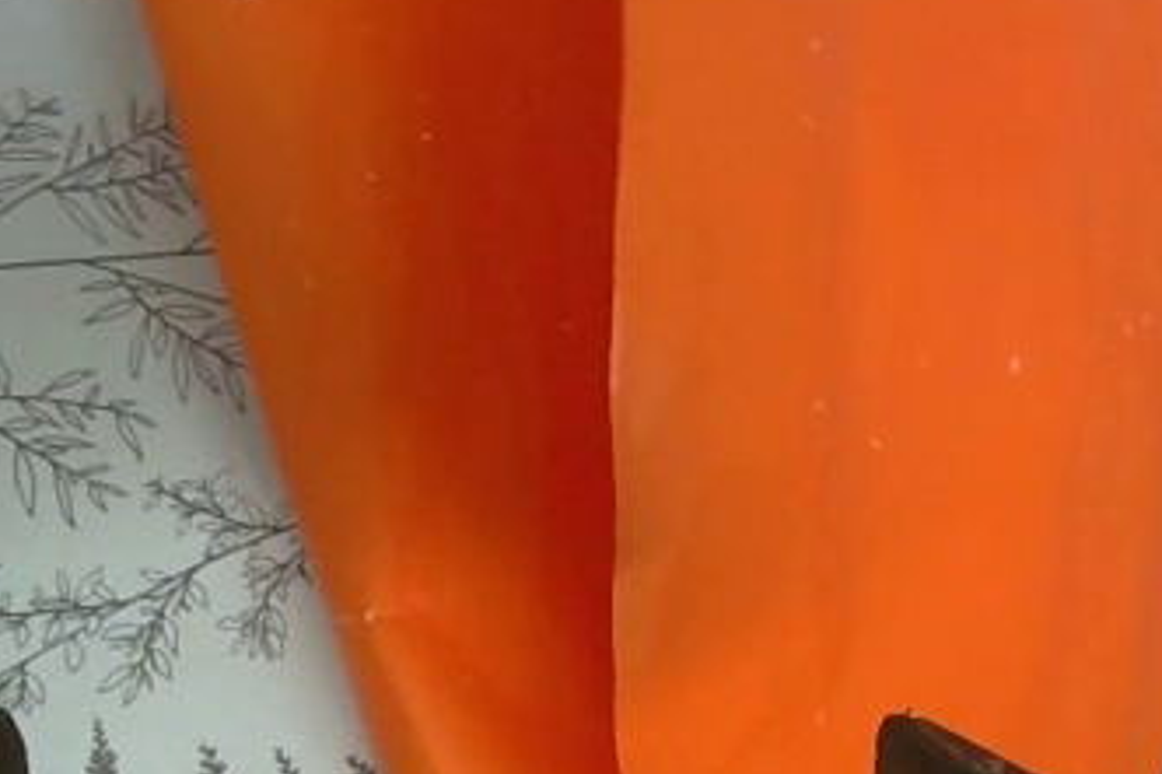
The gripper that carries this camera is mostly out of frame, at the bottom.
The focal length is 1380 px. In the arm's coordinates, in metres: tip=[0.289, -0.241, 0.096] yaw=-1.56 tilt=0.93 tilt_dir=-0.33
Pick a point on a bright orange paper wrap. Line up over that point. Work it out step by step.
Bright orange paper wrap: at (743, 134)
Where the gripper would land: (240, 672)
Offset right in the image ≈ 0.050 m
Offset up in the image ≈ 0.075 m
Image right, in the arm's axes = (cos(yaw), sin(yaw)) = (cos(-1.56), sin(-1.56)) = (0.011, -1.000)
Image up, in the arm's axes = (-sin(yaw), cos(yaw)) = (1.000, 0.011)
Move = offset right × image right + offset up × image up = 0.050 × (0.011, -1.000) + 0.075 × (1.000, 0.011) = (0.076, -0.049) m
Goal = tip + move = (0.289, -0.241) + (0.076, -0.049) = (0.365, -0.290) m
Length of the move = √(0.076² + (-0.049)²) = 0.090 m
Already lined up (within 0.02 m)? 0.090 ≥ 0.02, so no
